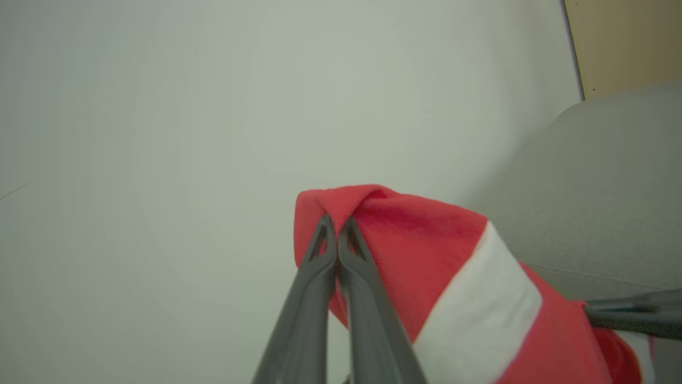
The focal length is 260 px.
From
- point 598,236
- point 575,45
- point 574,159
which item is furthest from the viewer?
point 575,45

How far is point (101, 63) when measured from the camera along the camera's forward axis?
47.9cm

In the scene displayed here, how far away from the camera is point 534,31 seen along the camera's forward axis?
107.1 cm

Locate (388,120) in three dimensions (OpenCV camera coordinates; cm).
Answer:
(14.1, -25.1, 77.6)

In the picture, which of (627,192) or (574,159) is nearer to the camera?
(627,192)

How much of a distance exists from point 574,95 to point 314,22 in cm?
137.9

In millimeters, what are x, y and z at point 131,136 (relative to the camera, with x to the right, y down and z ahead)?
(-428, -136, 511)

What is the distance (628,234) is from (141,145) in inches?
35.52

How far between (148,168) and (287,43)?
0.434 metres

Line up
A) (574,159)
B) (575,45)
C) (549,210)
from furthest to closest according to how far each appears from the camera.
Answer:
(575,45)
(574,159)
(549,210)

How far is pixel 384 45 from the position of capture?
2.474 ft

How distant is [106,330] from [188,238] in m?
0.239

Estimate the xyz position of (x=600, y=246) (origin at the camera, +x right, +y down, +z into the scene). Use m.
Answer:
(0.426, 0.071, 0.403)

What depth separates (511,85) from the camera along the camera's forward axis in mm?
1017

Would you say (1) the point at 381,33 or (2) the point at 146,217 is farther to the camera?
(1) the point at 381,33

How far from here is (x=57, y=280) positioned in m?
0.464

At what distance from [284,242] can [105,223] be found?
373 millimetres

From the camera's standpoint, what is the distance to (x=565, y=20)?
118.0cm

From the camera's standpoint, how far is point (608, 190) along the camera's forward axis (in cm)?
48.7

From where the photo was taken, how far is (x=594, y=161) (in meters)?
0.593

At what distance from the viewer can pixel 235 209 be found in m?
0.608

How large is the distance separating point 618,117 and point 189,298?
1.323m
